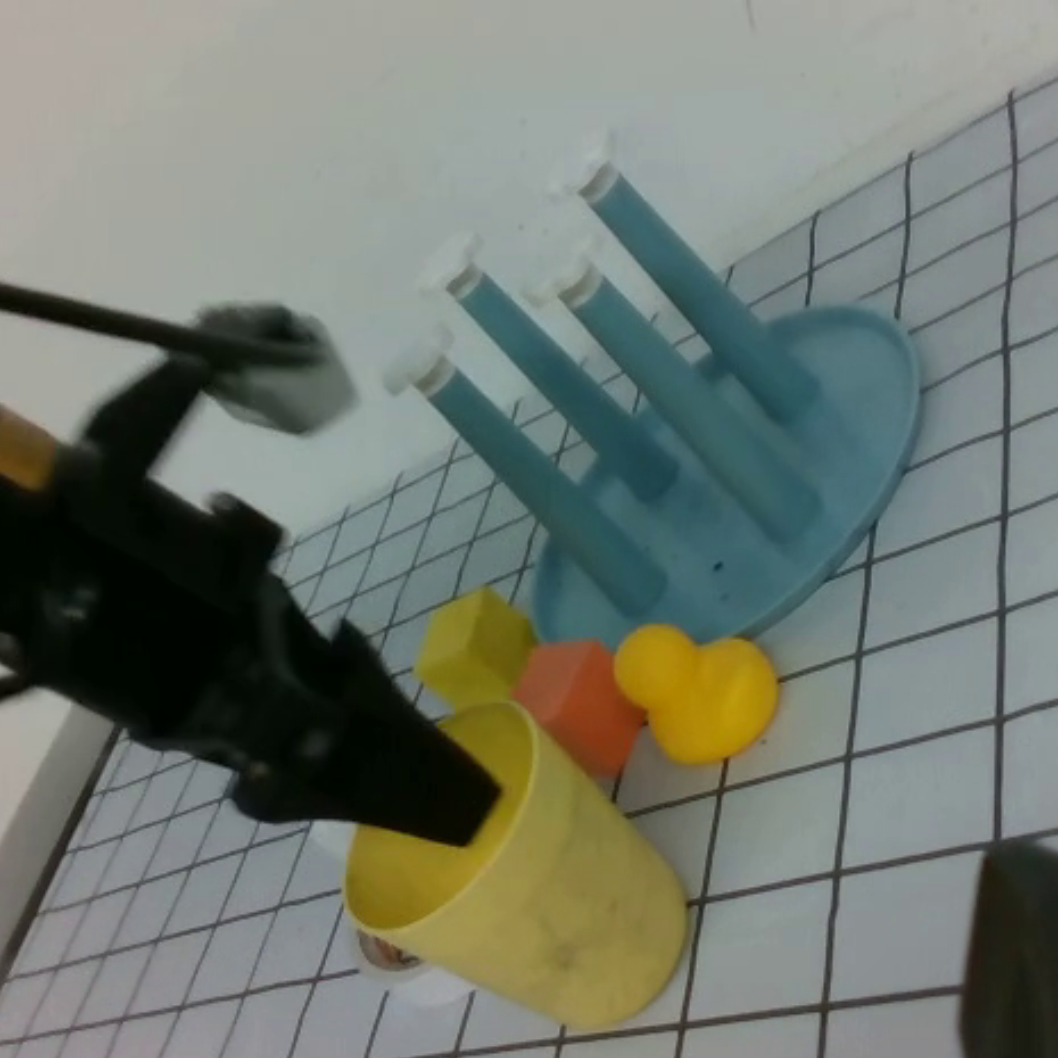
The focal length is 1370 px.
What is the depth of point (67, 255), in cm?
59.3
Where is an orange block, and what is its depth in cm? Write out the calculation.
Position in the image: (565, 688)
Edges: (534, 648), (631, 744)
Size in pixels = √((631 - 534)² + (744 - 648)²) = 136 px
True size ≈ 4.3 cm
Depth = focal length × true size / size in pixels = 1370 × 4.3 / 136 = 43.3 cm
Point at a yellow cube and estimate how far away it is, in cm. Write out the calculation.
Position in the image: (478, 642)
Edges: (447, 702), (500, 597)
Size in pixels = √((500 - 447)² + (702 - 597)²) = 118 px
True size ≈ 4.1 cm
Depth = focal length × true size / size in pixels = 1370 × 4.1 / 118 = 47.6 cm
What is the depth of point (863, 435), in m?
0.424
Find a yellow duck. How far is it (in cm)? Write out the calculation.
Position in the image: (706, 699)
Edges: (659, 625), (745, 745)
Size in pixels = √((745 - 659)² + (745 - 625)²) = 148 px
True size ≈ 4.0 cm
Depth = focal length × true size / size in pixels = 1370 × 4.0 / 148 = 37.0 cm
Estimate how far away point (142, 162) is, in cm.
55.8
